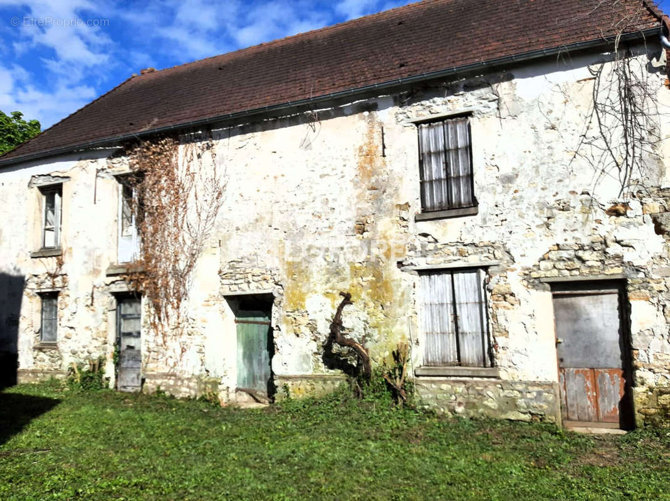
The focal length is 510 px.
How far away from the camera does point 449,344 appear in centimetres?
817

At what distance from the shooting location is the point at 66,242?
11.5 m

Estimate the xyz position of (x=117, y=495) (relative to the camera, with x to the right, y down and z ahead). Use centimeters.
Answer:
(-218, 246, 508)

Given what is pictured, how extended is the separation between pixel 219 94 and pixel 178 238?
3.41 m

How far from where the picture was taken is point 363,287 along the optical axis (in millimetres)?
8750

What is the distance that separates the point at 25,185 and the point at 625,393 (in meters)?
13.2

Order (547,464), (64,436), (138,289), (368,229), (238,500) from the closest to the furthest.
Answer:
(238,500) → (547,464) → (64,436) → (368,229) → (138,289)

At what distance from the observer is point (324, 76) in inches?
396

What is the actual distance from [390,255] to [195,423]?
415 centimetres

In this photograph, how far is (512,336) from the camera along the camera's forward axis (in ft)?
25.4

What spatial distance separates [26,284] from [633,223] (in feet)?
41.0

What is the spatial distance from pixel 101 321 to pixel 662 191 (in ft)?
35.0

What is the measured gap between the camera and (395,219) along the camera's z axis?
340 inches

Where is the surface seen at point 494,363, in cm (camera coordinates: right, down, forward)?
(246, 175, 781)

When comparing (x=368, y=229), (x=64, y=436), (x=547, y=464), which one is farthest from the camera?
(x=368, y=229)

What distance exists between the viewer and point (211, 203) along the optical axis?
10.1 meters

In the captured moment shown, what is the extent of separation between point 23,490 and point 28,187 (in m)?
9.06

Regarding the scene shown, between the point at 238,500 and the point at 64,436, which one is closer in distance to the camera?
the point at 238,500

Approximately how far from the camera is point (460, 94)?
8.38 metres

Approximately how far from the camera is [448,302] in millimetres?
8250

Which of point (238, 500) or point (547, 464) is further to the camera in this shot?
point (547, 464)

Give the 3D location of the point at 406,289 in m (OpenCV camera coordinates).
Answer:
(1.19, 0.65, 8.45)

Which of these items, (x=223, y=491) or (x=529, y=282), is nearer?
(x=223, y=491)
